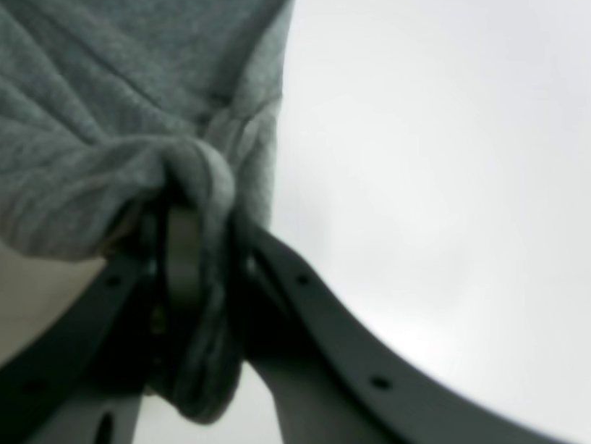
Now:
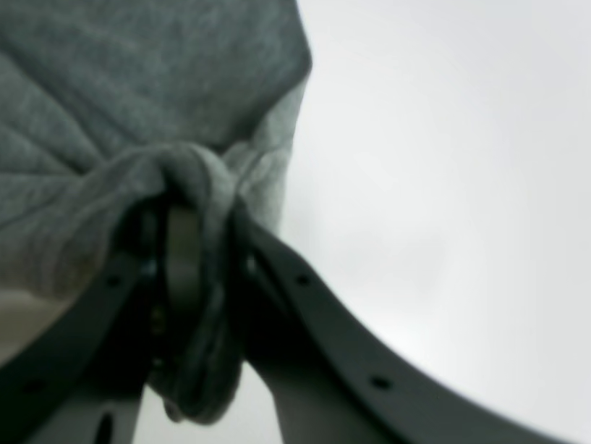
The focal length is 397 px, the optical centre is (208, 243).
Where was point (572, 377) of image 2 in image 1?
[589, 348]
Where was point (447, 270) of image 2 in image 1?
[459, 234]
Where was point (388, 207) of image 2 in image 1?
[397, 166]
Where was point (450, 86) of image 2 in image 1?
[468, 36]
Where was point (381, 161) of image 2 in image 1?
[391, 117]
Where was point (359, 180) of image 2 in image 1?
[366, 137]
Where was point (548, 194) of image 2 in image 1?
[571, 154]
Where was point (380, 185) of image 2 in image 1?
[389, 142]
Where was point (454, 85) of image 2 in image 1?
[472, 35]
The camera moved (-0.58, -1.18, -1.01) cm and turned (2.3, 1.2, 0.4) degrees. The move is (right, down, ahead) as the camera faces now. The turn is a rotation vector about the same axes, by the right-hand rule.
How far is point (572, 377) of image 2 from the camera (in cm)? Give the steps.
Match in image 1: (589, 348)
Lens distortion: small
Corrected for the turn = (589, 348) rotated by (-2.3, -1.2, -0.4) degrees = (578, 360)
Parallax in y = 360 - 377 = -17 px
Pixels from centre = 360 - 243 = 117 px
Depth = (focal length × move down - pixels from centre × move ahead) / parallax = (397 × (-1.18) - 117 × (-1.01)) / (-17) = (-468.46 - (-118.17)) / (-17) = -350.29 / (-17) = 20.6 cm
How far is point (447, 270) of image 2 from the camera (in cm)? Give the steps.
Match in image 1: (459, 234)
Lens distortion: small
Corrected for the turn = (459, 234) rotated by (-2.3, -1.2, -0.4) degrees = (447, 248)
Parallax in y = 248 - 270 = -22 px
Pixels from centre = 248 - 243 = 5 px
Depth = (focal length × move down - pixels from centre × move ahead) / parallax = (397 × (-1.18) - 5 × (-1.01)) / (-22) = (-468.46 - (-5.05)) / (-22) = -463.41 / (-22) = 21.1 cm
